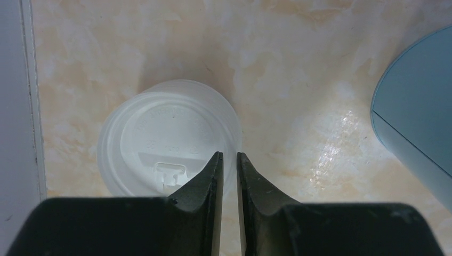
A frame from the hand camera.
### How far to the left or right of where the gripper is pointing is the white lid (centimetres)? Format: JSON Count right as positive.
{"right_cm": -4.5}

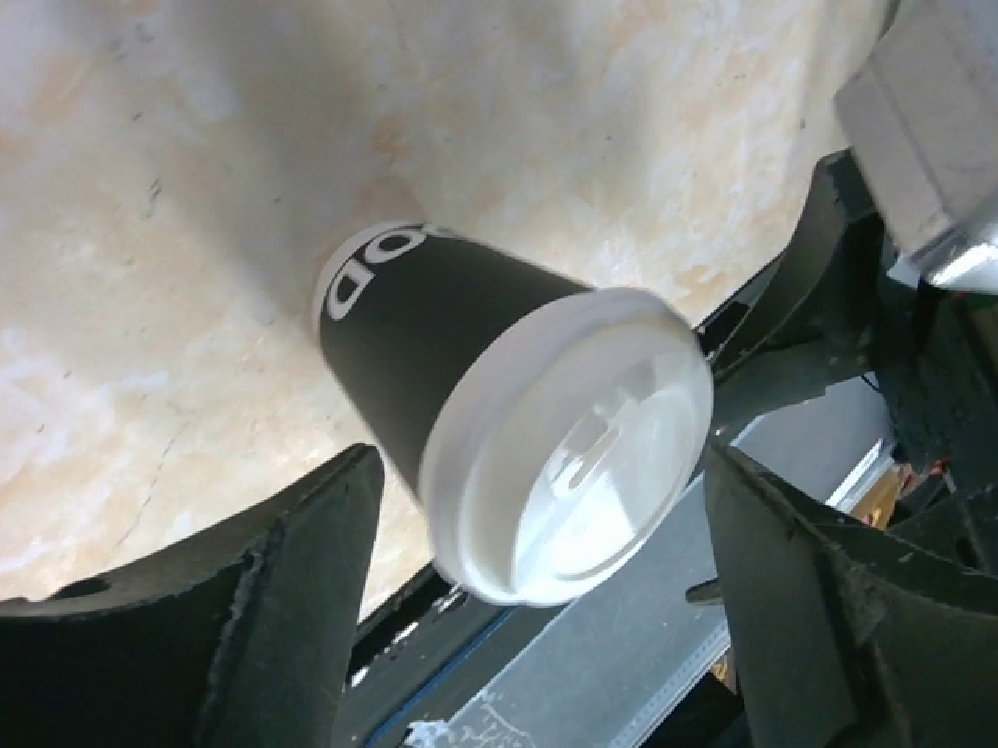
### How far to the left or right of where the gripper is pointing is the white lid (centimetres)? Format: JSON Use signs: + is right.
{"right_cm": 0.6}

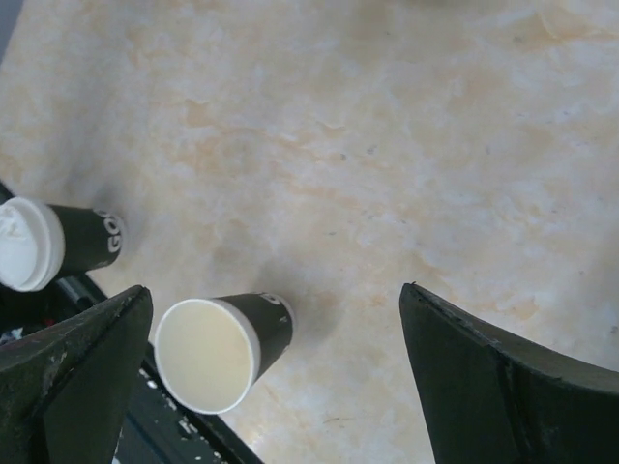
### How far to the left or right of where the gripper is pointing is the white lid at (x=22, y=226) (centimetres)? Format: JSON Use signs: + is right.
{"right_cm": -23.5}

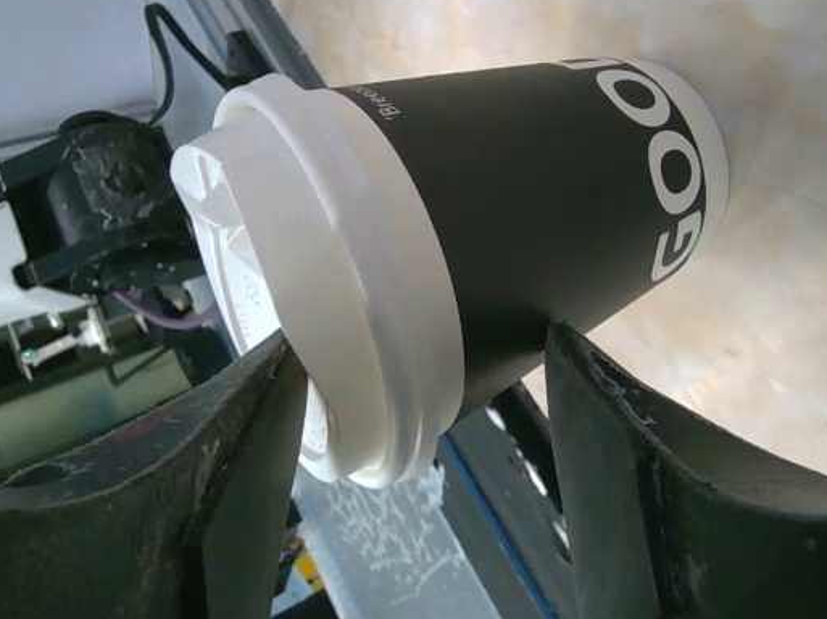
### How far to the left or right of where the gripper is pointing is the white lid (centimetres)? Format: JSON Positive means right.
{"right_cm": -1.6}

